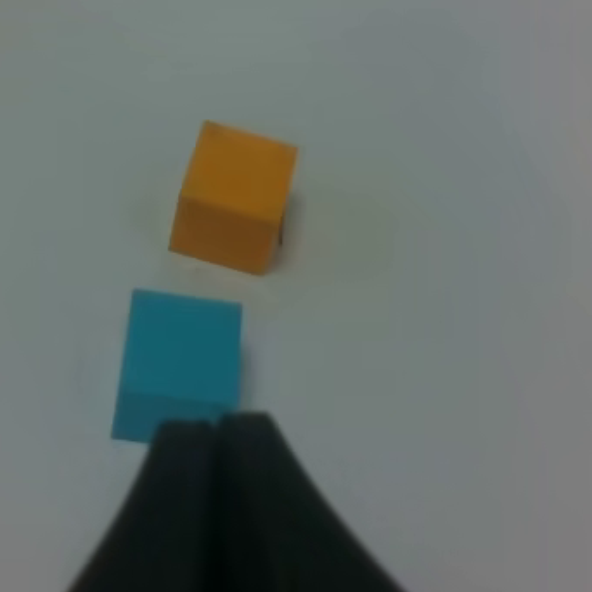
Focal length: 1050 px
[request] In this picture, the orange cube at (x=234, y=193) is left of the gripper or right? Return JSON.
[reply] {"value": "right"}
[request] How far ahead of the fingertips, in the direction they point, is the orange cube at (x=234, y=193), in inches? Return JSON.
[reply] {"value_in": 10.7}
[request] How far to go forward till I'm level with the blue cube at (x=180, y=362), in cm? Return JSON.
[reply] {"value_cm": 20.8}
